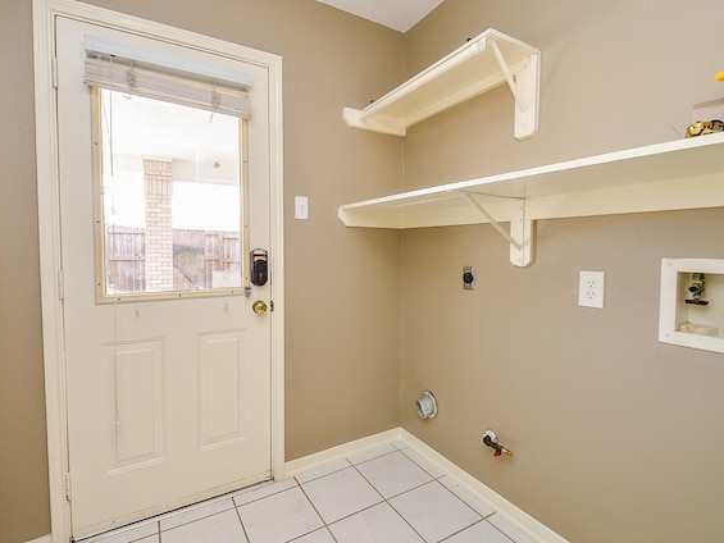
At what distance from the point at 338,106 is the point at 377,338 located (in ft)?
4.46

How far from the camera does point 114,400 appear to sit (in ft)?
4.85

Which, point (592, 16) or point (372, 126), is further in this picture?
point (372, 126)

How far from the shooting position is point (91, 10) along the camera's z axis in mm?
1357

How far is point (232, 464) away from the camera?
174cm

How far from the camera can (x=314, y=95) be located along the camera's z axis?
1.85 metres

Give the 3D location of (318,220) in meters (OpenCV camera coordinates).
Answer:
(-0.24, -0.28, 1.90)

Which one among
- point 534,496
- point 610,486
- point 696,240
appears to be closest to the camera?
point 696,240

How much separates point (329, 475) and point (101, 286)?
1.45 m

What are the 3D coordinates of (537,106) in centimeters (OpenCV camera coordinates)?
(70, -66, 141)

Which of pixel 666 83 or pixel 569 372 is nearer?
pixel 666 83

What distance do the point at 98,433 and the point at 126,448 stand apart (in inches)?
5.3

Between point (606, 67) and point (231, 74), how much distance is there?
1513mm

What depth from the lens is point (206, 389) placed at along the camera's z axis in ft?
5.48

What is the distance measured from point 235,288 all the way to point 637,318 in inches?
63.9

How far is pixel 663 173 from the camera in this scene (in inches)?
39.2

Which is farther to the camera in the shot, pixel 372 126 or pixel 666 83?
pixel 372 126

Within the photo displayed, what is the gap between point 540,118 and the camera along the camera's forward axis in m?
1.41

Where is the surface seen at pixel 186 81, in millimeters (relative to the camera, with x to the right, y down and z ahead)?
(-782, -847, 1540)

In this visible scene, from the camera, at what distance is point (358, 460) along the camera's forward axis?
2.02m

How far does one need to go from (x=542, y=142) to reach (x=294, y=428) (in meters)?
1.81

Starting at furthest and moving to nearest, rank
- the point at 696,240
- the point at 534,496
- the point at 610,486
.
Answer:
1. the point at 534,496
2. the point at 610,486
3. the point at 696,240

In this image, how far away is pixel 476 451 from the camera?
174 centimetres
